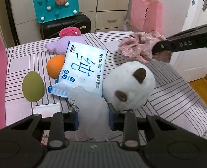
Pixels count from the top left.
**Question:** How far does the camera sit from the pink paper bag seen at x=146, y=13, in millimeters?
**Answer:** The camera is 844mm from the pink paper bag seen at x=146, y=13.

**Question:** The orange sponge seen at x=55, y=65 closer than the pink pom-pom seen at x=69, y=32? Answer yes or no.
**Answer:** Yes.

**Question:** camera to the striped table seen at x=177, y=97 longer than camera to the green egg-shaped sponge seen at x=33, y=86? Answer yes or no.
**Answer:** Yes.

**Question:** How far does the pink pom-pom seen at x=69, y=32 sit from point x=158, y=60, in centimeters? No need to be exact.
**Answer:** Just about 22cm.

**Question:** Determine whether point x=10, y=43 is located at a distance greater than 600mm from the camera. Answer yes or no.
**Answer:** Yes.

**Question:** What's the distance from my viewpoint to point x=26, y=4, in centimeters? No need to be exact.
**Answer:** I'd say 68cm.

